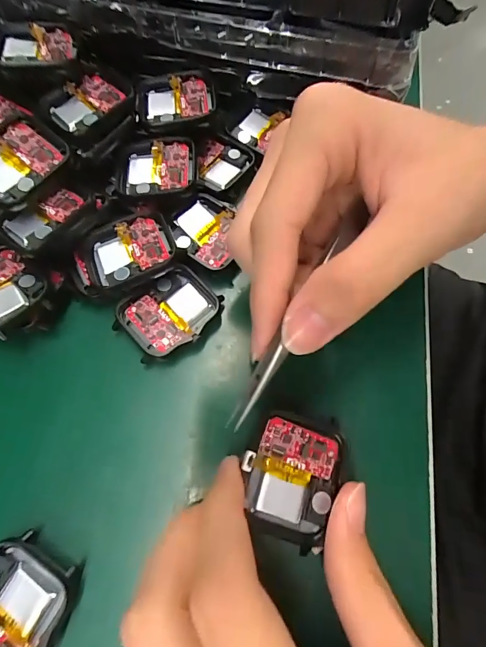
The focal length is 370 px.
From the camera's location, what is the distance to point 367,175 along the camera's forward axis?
0.450 ft

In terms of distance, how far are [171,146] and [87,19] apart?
0.259 ft

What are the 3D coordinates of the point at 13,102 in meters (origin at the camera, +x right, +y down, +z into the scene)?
(-0.121, -0.116, 0.194)

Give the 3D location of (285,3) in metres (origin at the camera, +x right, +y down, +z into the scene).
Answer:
(0.022, -0.163, 0.188)

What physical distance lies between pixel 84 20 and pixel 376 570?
28.4 centimetres

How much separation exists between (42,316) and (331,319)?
131 mm

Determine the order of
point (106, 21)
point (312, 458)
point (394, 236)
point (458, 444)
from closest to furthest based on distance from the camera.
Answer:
point (394, 236)
point (312, 458)
point (106, 21)
point (458, 444)

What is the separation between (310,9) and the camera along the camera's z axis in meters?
0.19

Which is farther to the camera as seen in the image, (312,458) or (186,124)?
(186,124)

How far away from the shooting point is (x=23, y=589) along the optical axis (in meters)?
0.14

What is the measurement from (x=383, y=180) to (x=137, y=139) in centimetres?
13.7

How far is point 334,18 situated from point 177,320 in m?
0.17

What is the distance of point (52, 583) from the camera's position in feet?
0.45

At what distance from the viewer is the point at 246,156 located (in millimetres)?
213

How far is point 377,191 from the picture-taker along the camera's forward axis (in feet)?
0.45

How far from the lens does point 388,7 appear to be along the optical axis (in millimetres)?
182

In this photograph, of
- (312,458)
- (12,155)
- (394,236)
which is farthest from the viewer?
(12,155)

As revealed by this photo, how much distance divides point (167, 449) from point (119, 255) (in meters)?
0.10

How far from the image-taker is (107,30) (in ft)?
0.66

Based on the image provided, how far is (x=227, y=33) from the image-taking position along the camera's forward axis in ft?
0.64

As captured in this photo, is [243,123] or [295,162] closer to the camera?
[295,162]

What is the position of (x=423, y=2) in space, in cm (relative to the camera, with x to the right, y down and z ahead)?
(8.8, -15.7, 18.1)

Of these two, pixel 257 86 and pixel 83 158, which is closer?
pixel 83 158
